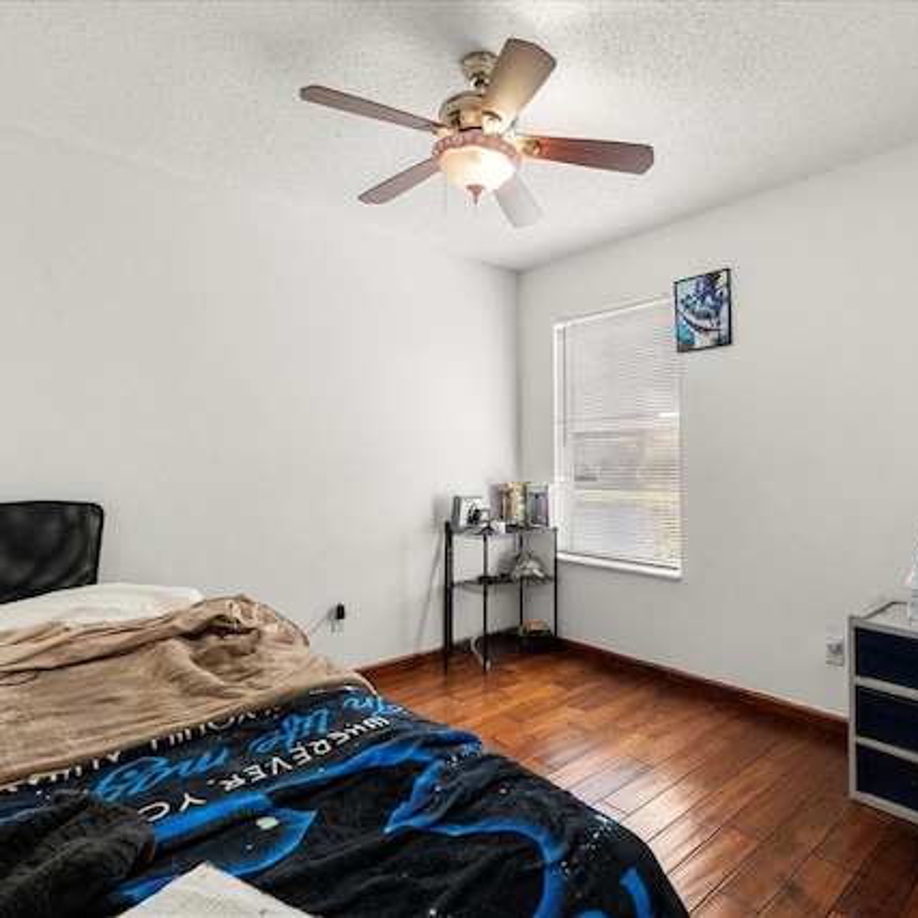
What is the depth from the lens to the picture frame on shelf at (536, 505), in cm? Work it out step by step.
Opposite edges: (537, 484), (538, 527)
Physical size across the view ≈ 28.0 cm
Apparent size = √((538 - 537)² + (527 - 484)²) = 43 px
Focal length ≈ 600 px
Distance = focal length × physical size / apparent size = 600 × 28.0 / 43 = 390.7 cm
